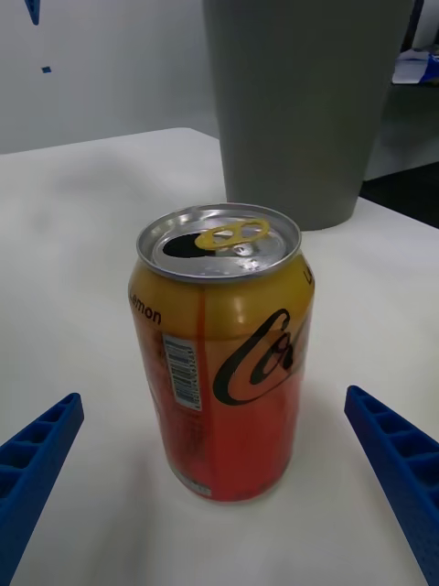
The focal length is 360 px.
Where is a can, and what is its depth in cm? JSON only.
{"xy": [221, 320], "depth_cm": 10.3}
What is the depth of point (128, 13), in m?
1.29
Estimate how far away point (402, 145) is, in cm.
235.6
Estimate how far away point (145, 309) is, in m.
0.11
